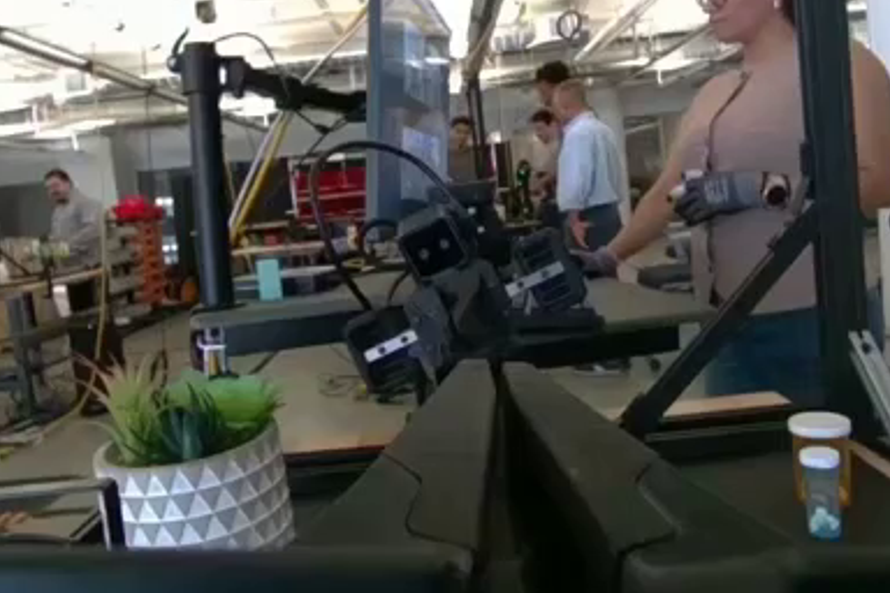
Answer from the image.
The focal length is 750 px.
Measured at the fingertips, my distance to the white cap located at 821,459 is 44.0 cm.
